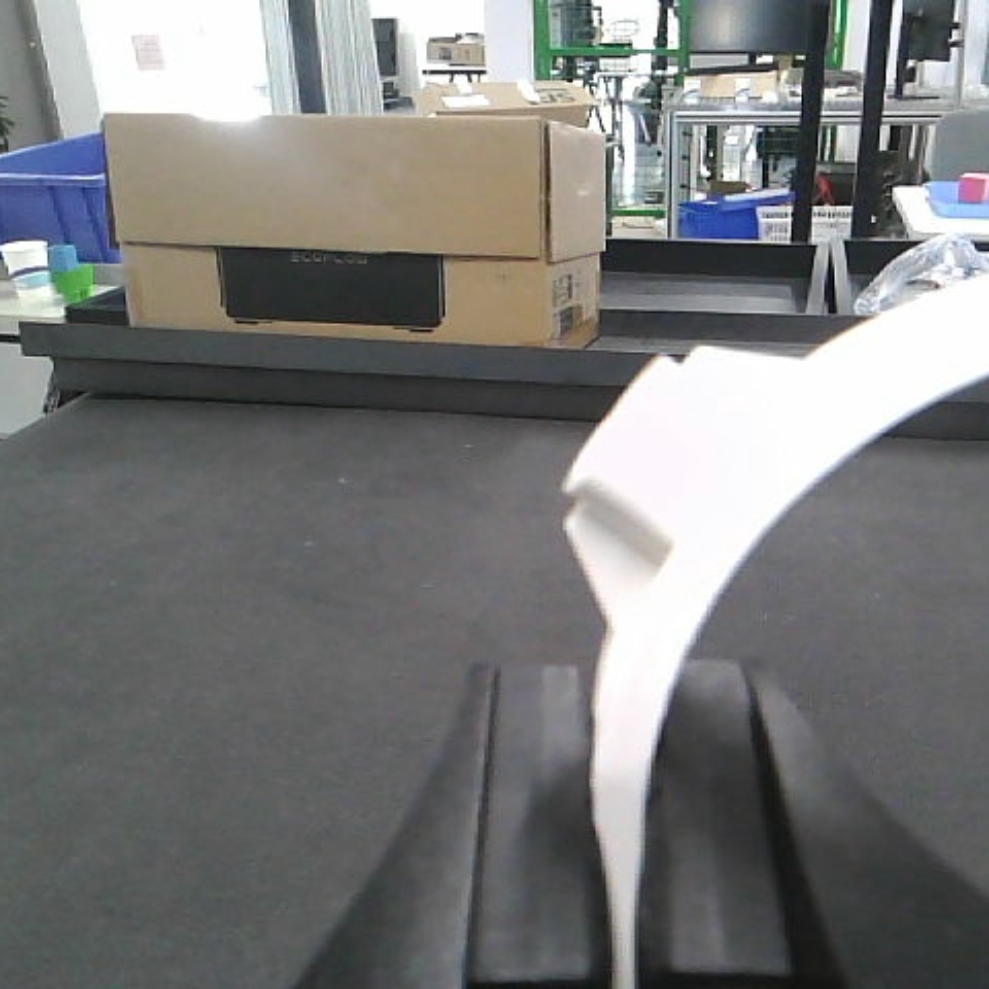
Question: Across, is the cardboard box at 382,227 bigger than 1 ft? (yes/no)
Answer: no

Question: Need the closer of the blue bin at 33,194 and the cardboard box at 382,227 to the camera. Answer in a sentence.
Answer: Between the blue bin at 33,194 and the cardboard box at 382,227, the lens is nearest to the cardboard box.

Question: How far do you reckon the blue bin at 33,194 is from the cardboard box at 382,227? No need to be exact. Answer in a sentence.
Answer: Taking depth into account, the blue bin at 33,194 and the cardboard box at 382,227 are 3 ft apart.

